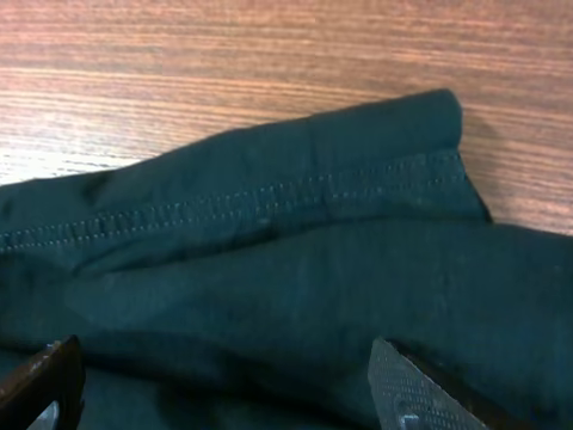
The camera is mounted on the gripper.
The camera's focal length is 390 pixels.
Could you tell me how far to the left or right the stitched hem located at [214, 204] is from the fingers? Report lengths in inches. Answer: left by 0.3
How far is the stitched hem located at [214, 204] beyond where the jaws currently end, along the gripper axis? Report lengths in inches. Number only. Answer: 2.6
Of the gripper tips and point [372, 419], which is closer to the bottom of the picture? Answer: point [372, 419]
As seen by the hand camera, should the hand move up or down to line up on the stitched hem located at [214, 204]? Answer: up
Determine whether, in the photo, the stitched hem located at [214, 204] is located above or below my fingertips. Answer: above
